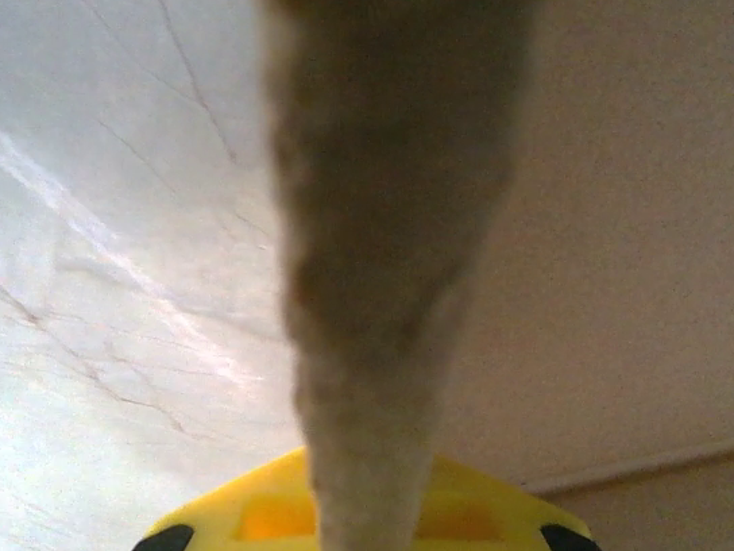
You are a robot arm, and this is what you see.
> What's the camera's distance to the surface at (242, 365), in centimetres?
Roughly 15.0 centimetres
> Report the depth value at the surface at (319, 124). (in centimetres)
Roughly 10.2 centimetres
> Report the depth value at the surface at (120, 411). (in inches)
Roughly 6.0 inches
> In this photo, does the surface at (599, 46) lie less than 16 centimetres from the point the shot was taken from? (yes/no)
Yes
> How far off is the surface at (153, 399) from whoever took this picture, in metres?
Roughly 0.151 metres
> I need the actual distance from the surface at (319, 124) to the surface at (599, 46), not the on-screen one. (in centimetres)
Roughly 5.4 centimetres
